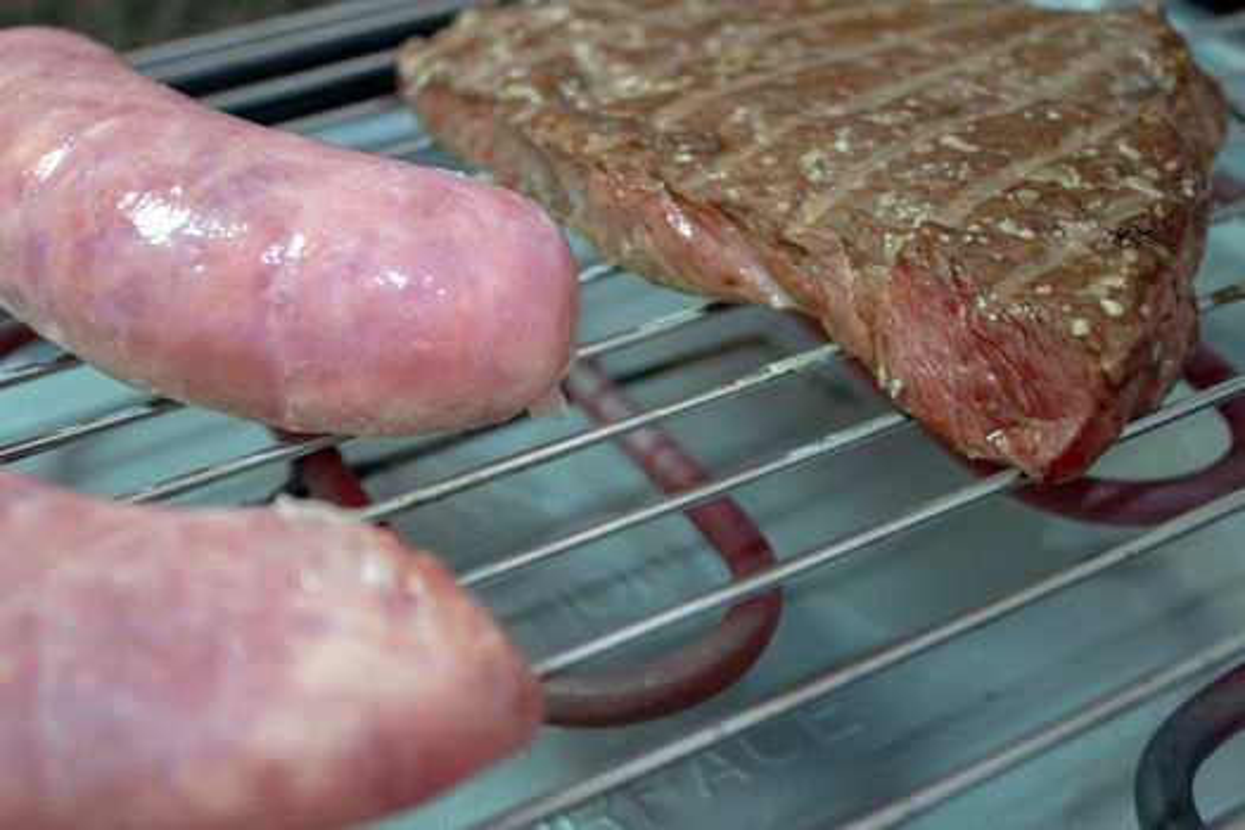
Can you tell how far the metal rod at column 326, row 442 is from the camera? Roughly 376 mm
